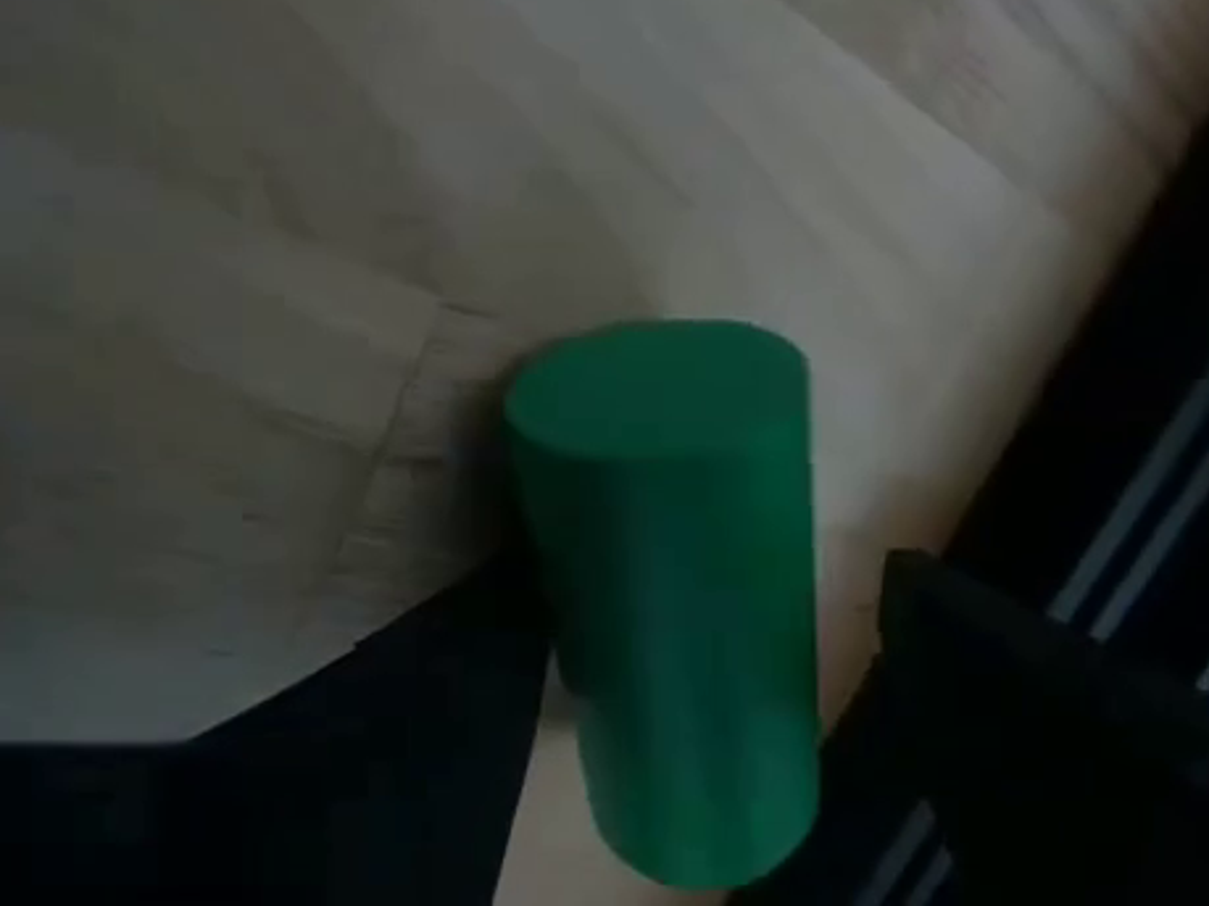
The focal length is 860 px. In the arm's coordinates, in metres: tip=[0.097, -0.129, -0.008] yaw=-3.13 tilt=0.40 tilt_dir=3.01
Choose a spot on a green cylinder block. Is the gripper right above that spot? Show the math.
Green cylinder block: at (659, 406)
Spot straight below the gripper: (710, 579)
Gap right in the picture: about -0.014 m
Gap up in the picture: about 0.031 m
Picture right, in the arm's axes = (cos(yaw), sin(yaw)) = (cos(-3.13), sin(-3.13)) = (-1.000, -0.012)
Picture up, in the arm's axes = (-sin(yaw), cos(yaw)) = (0.012, -1.000)
Move = gap right * picture right + gap up * picture up = -0.014 * (-1.000, -0.012) + 0.031 * (0.012, -1.000) = (0.014, -0.031) m
Goal = tip + move = (0.097, -0.129) + (0.014, -0.031) = (0.111, -0.160) m
Length of the move = sqrt(0.014^2 + (-0.031)^2) = 0.034 m
Lined up (within 0.02 m)? 0.034 >= 0.02, so no
